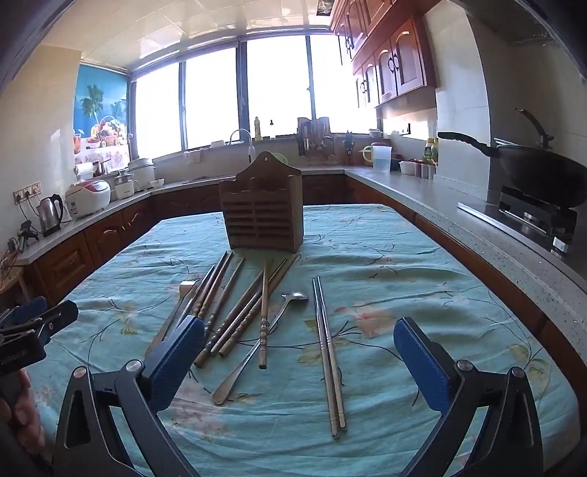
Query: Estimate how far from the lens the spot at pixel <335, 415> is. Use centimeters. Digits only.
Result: 13.1
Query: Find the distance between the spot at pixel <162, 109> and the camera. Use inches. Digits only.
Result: 71.5
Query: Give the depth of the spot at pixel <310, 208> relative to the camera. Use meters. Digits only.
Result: 0.636
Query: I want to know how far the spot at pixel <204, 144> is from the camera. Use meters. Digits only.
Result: 2.111
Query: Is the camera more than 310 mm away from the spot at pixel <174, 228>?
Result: Yes
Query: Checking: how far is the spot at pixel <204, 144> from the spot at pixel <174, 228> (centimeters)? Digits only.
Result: 198.4
